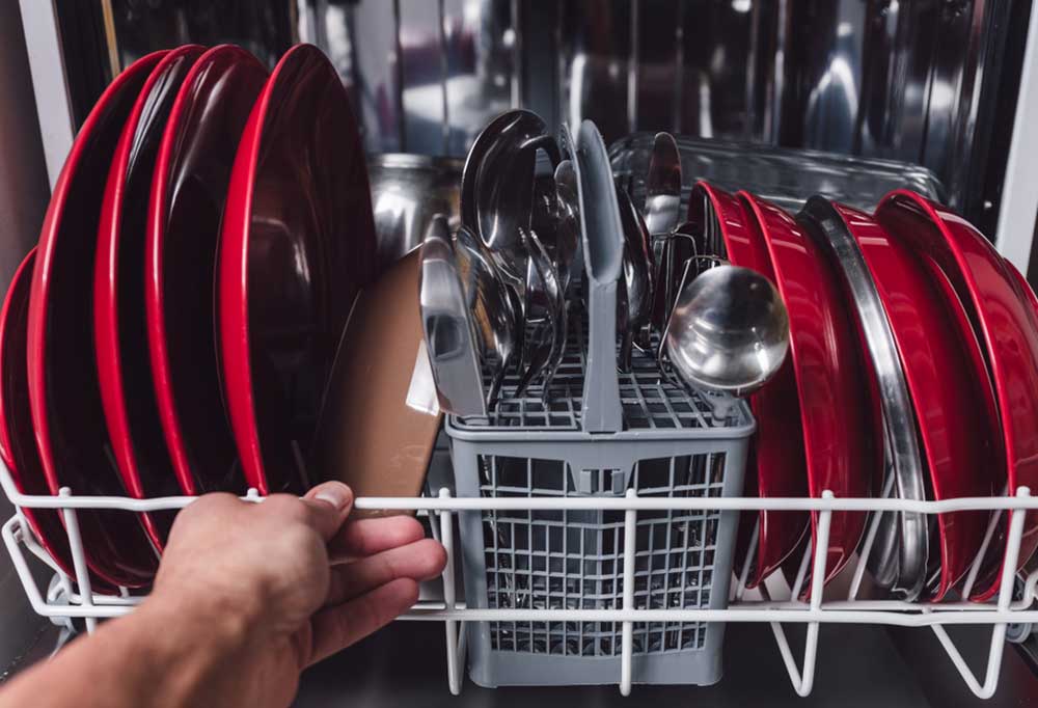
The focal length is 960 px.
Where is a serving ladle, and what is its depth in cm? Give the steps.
Location: (727, 330)
Edges: (725, 392), (730, 265)
Span in the image = sqrt((730 - 725)**2 + (392 - 265)**2) = 127 px
Actual span ~ 5.2 cm
Distance = focal length * actual span / span in the image = 960 * 5.2 / 127 = 39.3 cm
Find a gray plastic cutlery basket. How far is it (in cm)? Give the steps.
Location: (599, 463)
Edges: (591, 683), (595, 131)
Span in the image = sqrt((595 - 591)**2 + (683 - 131)**2) = 552 px
Actual span ~ 24.8 cm
Distance = focal length * actual span / span in the image = 960 * 24.8 / 552 = 43.1 cm
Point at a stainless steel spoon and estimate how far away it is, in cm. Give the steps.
Location: (663, 216)
Edges: (661, 330), (663, 133)
Span in the image = sqrt((663 - 661)**2 + (330 - 133)**2) = 197 px
Actual span ~ 11.1 cm
Distance = focal length * actual span / span in the image = 960 * 11.1 / 197 = 54.1 cm
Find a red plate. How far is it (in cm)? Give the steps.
Location: (73, 343)
Edges: (106, 89), (110, 583)
Span in the image = sqrt((110 - 106)**2 + (583 - 89)**2) = 494 px
Actual span ~ 21.5 cm
Distance = focal length * actual span / span in the image = 960 * 21.5 / 494 = 41.8 cm
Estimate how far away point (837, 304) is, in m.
0.44
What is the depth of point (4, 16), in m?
0.53
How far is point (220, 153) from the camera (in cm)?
46.0
